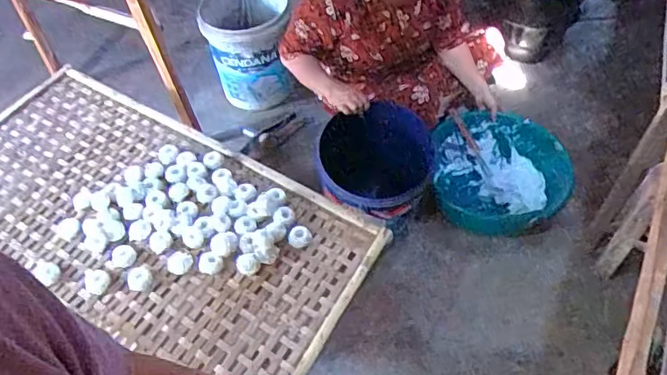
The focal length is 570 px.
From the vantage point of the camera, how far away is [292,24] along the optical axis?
5.060ft

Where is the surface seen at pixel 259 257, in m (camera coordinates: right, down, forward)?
(-0.172, 0.162, 1.321)

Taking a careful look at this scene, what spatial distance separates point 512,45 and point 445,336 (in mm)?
1243

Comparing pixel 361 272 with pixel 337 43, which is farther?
pixel 337 43

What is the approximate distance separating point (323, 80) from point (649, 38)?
1.348 metres

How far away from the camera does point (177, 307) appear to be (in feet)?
4.123

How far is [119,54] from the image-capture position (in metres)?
2.156

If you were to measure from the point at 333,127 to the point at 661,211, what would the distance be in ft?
3.478

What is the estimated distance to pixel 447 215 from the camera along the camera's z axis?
71.40 inches

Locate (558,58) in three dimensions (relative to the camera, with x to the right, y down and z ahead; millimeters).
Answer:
(888, -509, 2243)

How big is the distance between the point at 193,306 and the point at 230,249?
15.2 centimetres

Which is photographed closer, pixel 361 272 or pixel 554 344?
pixel 361 272

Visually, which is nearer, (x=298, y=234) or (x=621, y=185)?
(x=298, y=234)

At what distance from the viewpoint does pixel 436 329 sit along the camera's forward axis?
158.2 centimetres

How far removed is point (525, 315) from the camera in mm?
1599

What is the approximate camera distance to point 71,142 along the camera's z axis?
1.565m

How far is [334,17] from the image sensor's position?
4.903 feet

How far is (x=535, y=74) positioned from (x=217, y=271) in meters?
1.627

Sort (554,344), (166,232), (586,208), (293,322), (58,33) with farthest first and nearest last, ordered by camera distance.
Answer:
(58,33)
(586,208)
(554,344)
(166,232)
(293,322)

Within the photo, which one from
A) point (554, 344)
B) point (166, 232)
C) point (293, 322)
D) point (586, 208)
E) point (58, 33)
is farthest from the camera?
point (58, 33)

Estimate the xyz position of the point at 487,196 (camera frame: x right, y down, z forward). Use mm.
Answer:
(504, 30, 1858)

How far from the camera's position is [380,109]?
1.700 metres

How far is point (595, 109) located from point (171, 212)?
1.692 metres
